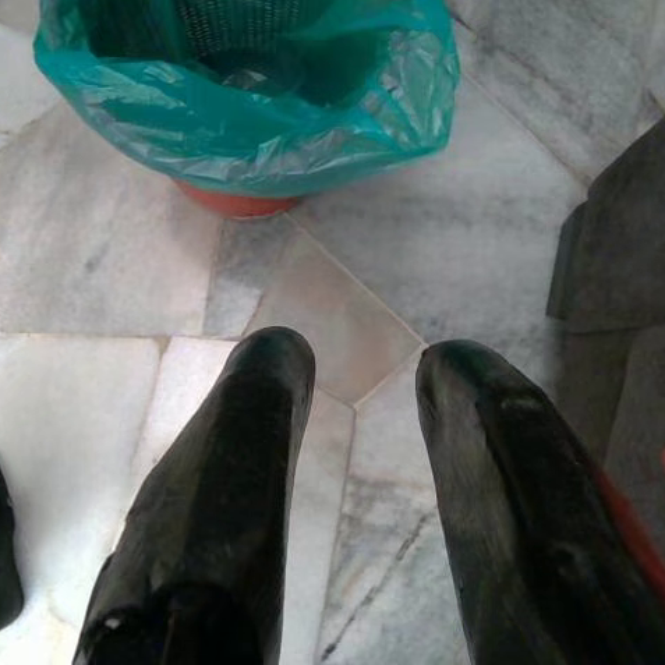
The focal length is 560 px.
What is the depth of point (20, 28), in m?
0.661
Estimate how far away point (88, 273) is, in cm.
64.7
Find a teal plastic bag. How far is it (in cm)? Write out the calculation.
Location: (308, 127)
Opposite edges: (64, 96), (453, 96)
Apparent span = 453 - 64 = 389 px
Actual span: about 27.1 cm
Distance from the camera = focal length * actual span / apparent span = 560 * 27.1 / 389 = 39.0 cm
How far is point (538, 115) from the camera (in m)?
0.714
